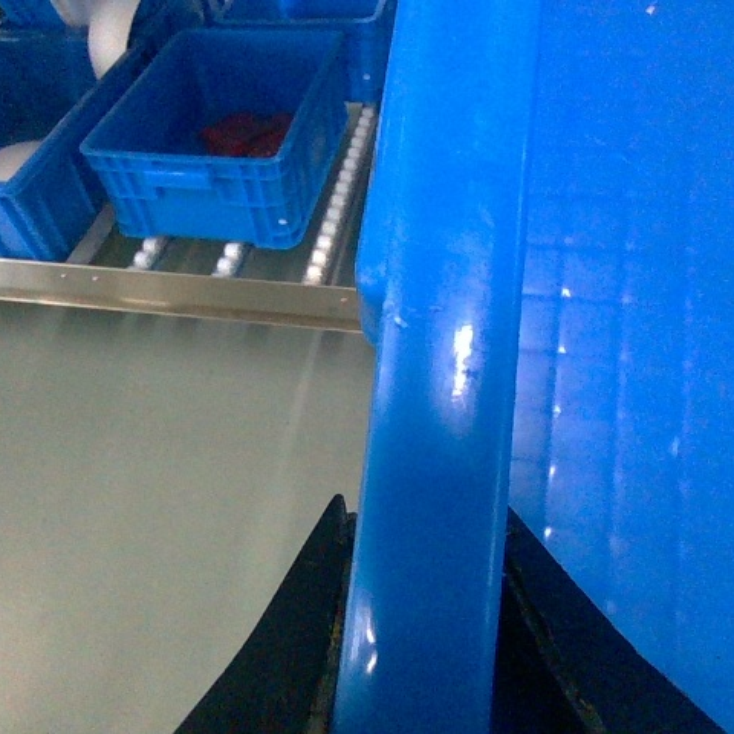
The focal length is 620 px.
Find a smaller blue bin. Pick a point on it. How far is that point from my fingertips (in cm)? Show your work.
Where the fingertips would meet: pixel (407, 520), depth ≈ 10.0 cm
Smaller blue bin: pixel (175, 190), depth ≈ 93.1 cm
Forward = object depth - fingertip depth = 93.1 - 10.0 = 83.1 cm
Right of the fingertips ≈ -27.7 cm
Down from the fingertips ≈ -31.1 cm
Distance = √(forward² + right² + down²) = √(83.1² + (-27.7)² + (-31.1)²) = 93.0 cm
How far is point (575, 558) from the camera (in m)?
0.206
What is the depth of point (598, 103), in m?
0.249
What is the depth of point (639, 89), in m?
0.245
